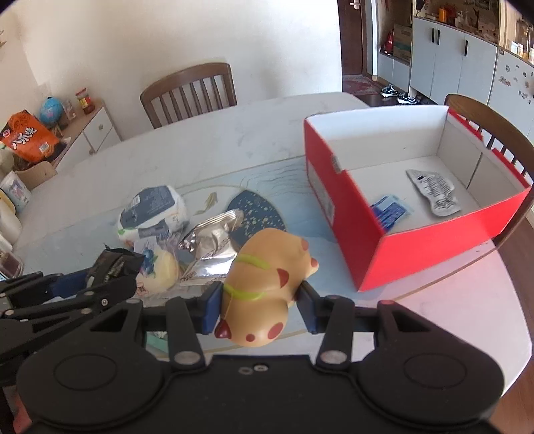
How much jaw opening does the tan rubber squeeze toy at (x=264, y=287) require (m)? I'd estimate 0.038 m.
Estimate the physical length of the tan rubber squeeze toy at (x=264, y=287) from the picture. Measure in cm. It's about 6.5 cm long.
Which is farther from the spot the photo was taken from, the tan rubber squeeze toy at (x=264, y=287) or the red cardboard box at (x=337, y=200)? Probably the red cardboard box.
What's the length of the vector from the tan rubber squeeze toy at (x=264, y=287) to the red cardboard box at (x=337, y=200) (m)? approx 0.185 m
